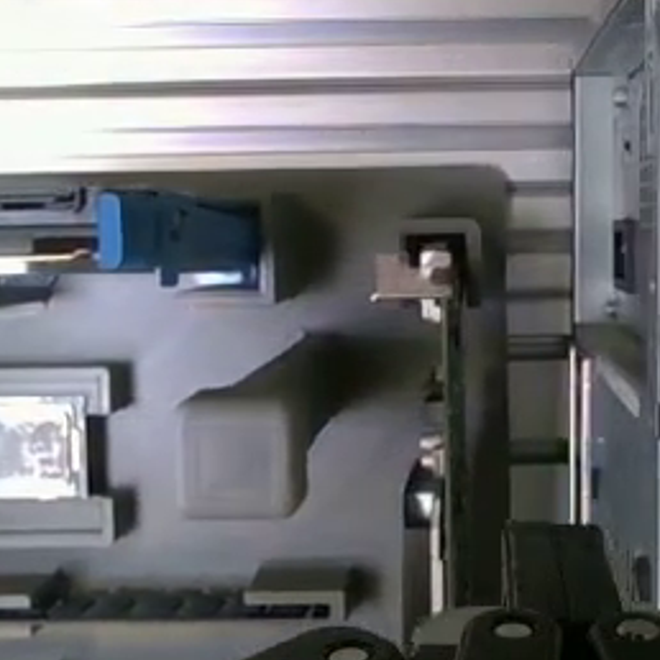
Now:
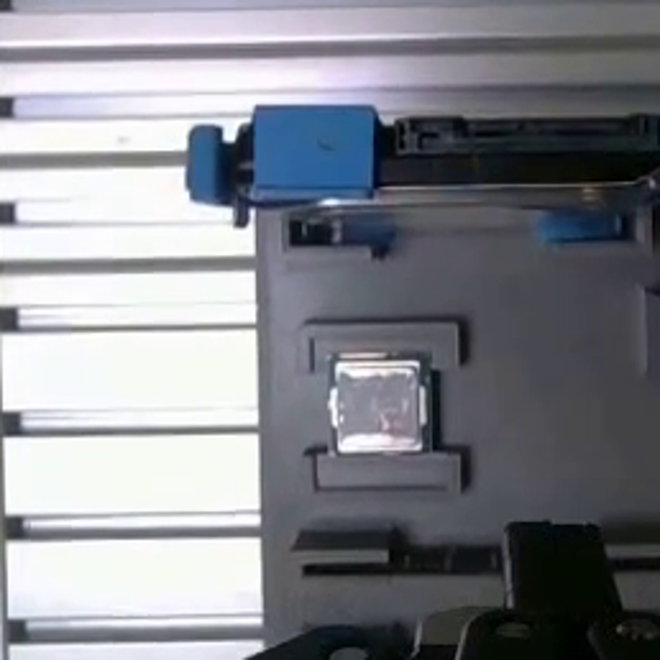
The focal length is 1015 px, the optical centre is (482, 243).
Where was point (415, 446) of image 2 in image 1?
[68, 490]
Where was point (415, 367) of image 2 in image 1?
[68, 412]
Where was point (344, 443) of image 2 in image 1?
out of view
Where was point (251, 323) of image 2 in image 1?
out of view
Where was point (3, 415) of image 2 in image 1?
out of view
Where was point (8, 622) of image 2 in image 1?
out of view
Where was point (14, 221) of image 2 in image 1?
out of view
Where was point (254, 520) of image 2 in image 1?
out of view
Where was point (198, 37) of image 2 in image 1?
out of view
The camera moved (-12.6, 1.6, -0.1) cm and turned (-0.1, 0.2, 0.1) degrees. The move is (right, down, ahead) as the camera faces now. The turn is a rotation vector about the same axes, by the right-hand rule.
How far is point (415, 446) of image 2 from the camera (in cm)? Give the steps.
In image 1: (68, 490)
Lens distortion: small
Without the rotation = (68, 490) rotated by (0.1, -0.2, -0.1) degrees = (64, 489)
Shift in x = 64 - 415 = -351 px
Pixels from centre = 64 - 482 = -418 px
Depth = (focal length * move right - pixels from centre * move ahead) / shift = (1015 * (-12.6) - (-418) * (-0.1)) / (-351) = (-12789 - 41.8) / (-351) = -12830.8 / (-351) = 36.6 cm
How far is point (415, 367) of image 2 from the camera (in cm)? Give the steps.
In image 1: (68, 412)
Lens distortion: small
Without the rotation = (68, 412) rotated by (0.1, -0.2, -0.1) degrees = (64, 411)
Shift in x = 64 - 415 = -351 px
Pixels from centre = 64 - 482 = -418 px
Depth = (focal length * move right - pixels from centre * move ahead) / shift = (1015 * (-12.6) - (-418) * (-0.1)) / (-351) = (-12789 - 41.8) / (-351) = -12830.8 / (-351) = 36.6 cm
